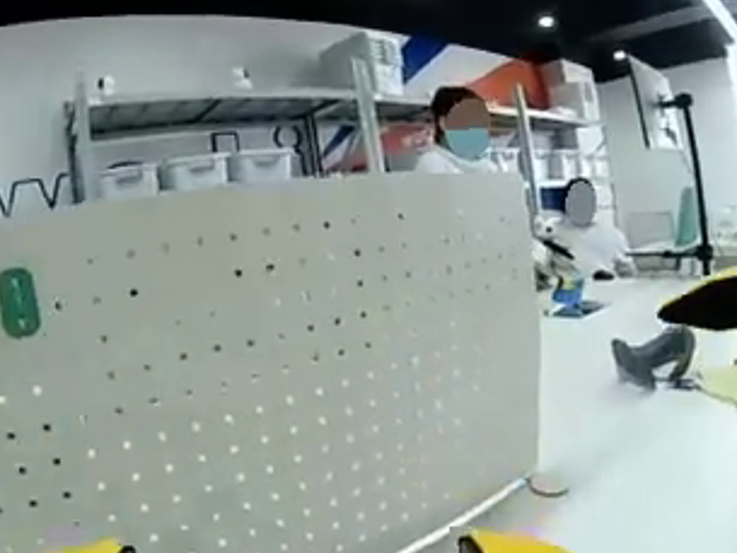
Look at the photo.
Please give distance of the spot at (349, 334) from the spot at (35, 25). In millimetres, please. 2903
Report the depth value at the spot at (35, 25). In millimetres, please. 2152
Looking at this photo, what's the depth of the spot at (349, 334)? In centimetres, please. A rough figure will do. 41
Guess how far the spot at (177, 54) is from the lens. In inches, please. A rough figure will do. 105
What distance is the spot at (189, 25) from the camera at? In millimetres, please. 2722
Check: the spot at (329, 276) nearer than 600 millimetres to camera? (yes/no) Yes.
